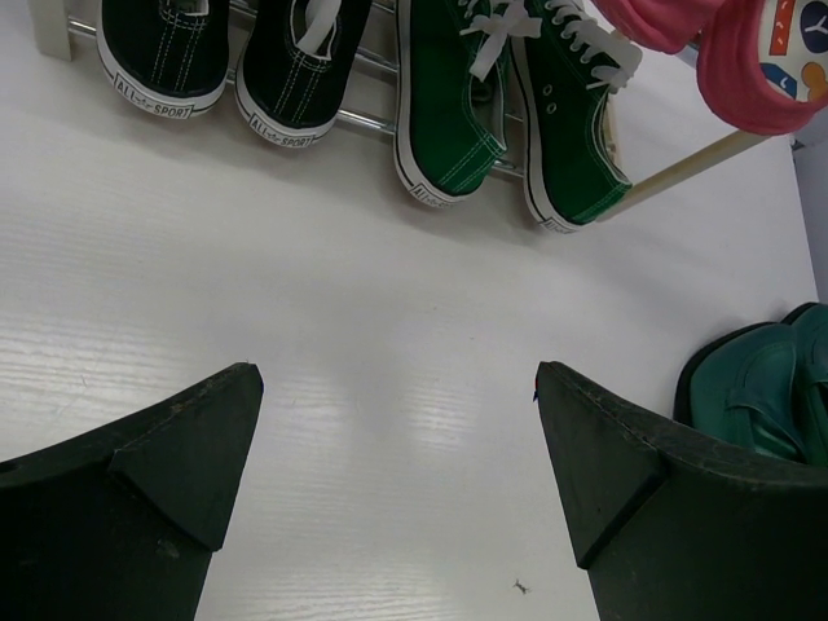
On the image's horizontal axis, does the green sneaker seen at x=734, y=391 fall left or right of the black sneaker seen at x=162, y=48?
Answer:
Right.
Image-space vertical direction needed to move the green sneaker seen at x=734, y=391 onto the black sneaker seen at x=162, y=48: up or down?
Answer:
Up.
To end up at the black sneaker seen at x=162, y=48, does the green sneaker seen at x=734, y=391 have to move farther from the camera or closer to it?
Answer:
Closer.
